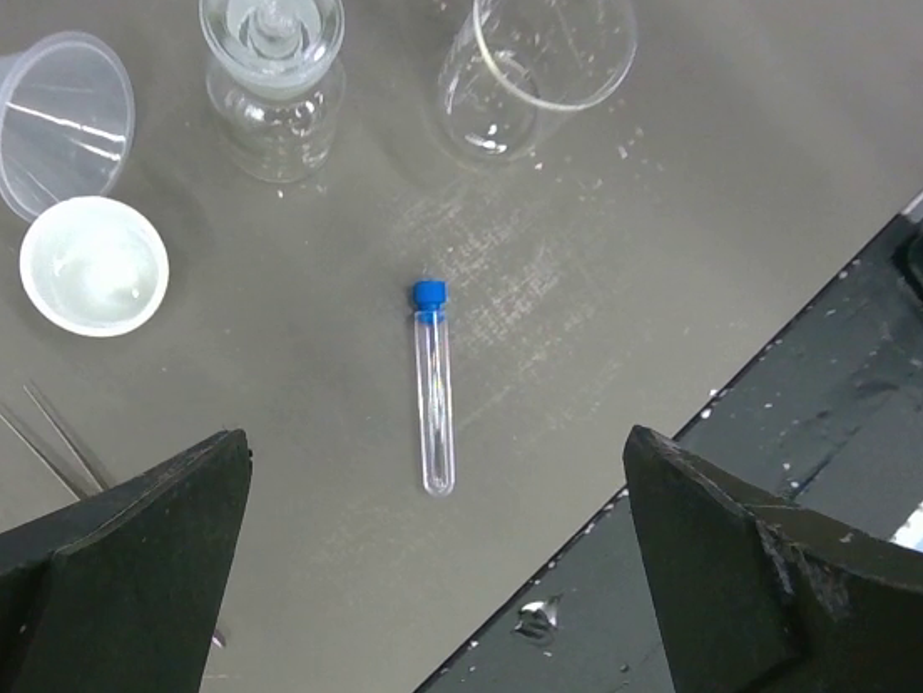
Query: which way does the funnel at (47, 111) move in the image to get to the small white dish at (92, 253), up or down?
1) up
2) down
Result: 2
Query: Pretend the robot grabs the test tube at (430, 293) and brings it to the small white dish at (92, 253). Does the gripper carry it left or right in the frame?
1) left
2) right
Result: 1
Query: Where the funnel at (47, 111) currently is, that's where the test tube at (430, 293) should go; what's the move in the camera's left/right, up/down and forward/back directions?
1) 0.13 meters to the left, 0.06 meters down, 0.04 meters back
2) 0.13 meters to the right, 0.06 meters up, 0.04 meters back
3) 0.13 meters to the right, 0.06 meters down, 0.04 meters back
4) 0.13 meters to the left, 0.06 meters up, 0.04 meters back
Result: 4
